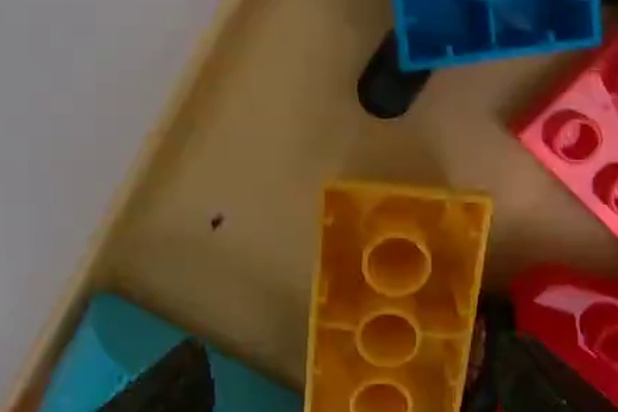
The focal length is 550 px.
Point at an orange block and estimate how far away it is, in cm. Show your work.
Location: (402, 250)
Opposite edges: (310, 320), (470, 339)
Size in the image = sqrt((470 - 310)**2 + (339 - 320)**2) = 161 px
Actual size ~ 3.3 cm
Distance = focal length * actual size / size in the image = 550 * 3.3 / 161 = 11.3 cm
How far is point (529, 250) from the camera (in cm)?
12.9
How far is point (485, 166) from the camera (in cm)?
12.4
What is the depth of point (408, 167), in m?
0.126
